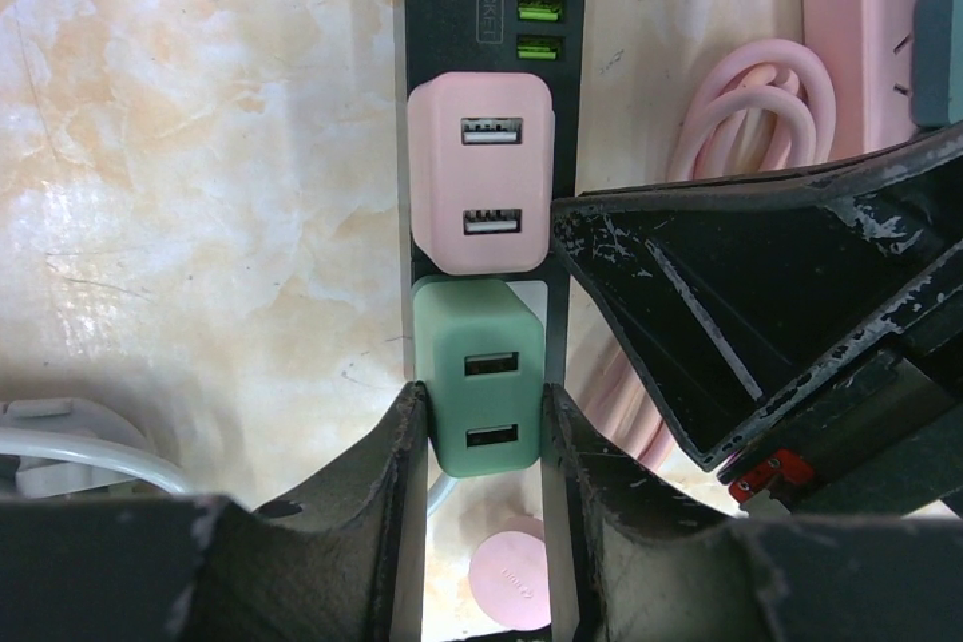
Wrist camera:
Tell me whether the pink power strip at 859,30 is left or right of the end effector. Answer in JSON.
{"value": "right"}
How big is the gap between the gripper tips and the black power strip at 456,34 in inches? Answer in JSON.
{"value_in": 3.7}
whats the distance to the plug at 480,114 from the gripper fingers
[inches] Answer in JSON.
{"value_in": 2.8}
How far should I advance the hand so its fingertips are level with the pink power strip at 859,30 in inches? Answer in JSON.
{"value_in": 4.0}
